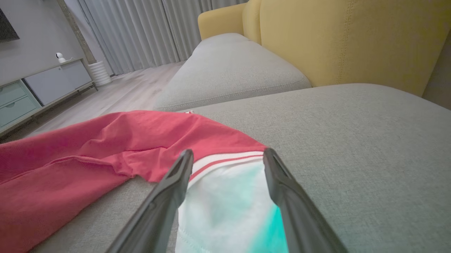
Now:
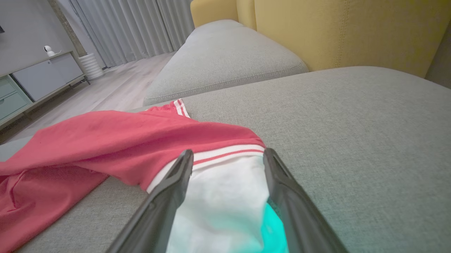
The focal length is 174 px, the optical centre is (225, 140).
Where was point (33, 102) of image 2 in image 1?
[42, 106]
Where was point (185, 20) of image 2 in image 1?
[192, 32]
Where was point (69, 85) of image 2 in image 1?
[77, 90]
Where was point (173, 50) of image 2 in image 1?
[180, 60]
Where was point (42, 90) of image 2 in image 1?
[52, 95]
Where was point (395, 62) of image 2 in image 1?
[393, 79]
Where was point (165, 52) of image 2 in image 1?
[172, 62]
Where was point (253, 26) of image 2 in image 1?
[258, 40]
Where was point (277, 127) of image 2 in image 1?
[280, 139]
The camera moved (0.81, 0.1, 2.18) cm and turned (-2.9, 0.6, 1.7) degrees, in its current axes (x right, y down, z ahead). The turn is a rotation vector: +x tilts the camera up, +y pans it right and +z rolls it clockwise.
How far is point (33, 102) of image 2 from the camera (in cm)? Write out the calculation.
Match in image 1: (42, 106)
Lens distortion: too large to triangulate
Estimated depth ≈ 172.9 cm
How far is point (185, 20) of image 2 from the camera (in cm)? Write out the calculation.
Match in image 1: (192, 32)
Lens distortion: small
Corrected for the turn = (192, 32) rotated by (2.9, -0.6, -1.7) degrees = (186, 20)
Disparity in x = 186 − 185 = 1 px, too small to triangulate
Estimated depth ≈ 306.7 cm
